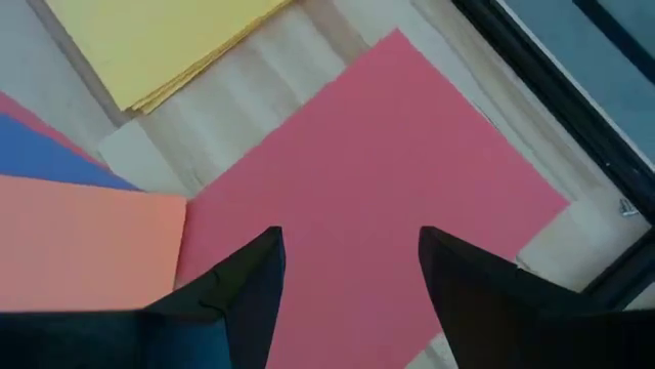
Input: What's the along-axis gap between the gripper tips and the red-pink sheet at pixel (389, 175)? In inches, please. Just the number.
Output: 7.5
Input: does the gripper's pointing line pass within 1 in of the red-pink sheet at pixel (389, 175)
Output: No
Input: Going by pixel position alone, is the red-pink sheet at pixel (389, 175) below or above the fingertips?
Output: Above
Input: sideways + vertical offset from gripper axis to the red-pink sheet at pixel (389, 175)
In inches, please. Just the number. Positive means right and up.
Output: 1.9, -1.7
